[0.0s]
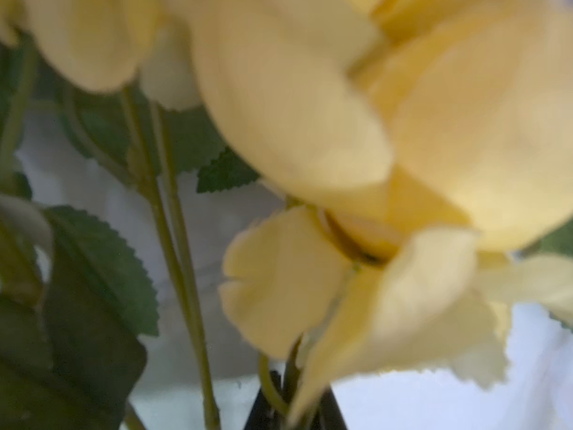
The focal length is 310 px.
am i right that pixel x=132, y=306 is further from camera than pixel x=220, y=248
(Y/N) N
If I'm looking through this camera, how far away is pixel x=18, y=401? 5.4 centimeters
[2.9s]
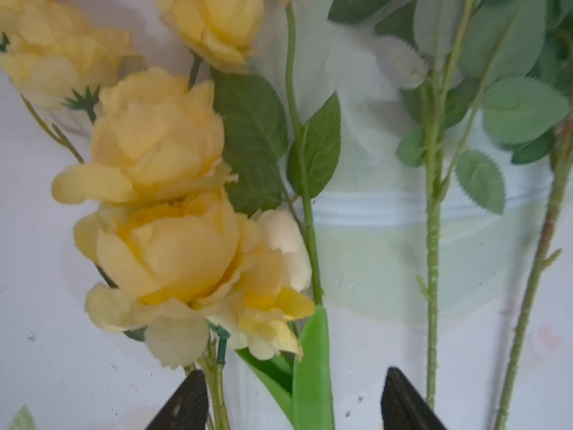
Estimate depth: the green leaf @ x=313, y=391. 16.7 centimeters
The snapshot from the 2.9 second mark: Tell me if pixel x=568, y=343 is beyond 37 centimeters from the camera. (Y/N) N
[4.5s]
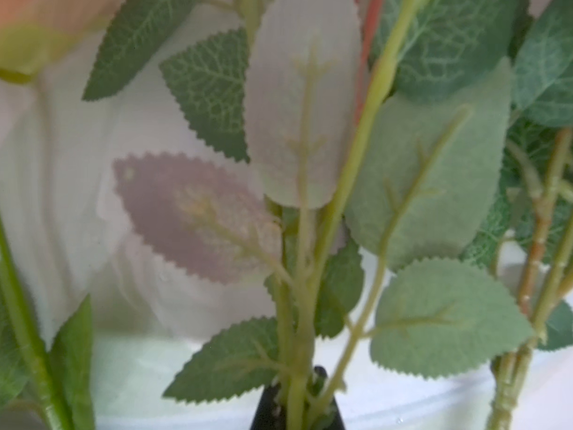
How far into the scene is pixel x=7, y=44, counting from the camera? 7.5 centimeters
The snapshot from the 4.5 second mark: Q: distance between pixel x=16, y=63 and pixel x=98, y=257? 5.4 centimeters
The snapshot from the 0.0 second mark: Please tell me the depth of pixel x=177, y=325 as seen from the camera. 9.8 centimeters
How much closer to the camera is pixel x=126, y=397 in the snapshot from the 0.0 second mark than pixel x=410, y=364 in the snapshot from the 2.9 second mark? 11.3 centimeters
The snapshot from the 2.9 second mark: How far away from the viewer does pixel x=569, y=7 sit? 15.8 centimeters
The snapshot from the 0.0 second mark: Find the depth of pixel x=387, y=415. 11.4 centimeters
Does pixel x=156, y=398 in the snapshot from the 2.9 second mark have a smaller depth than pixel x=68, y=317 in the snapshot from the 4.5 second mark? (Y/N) N
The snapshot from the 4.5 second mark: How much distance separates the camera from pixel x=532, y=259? 9.1 centimeters
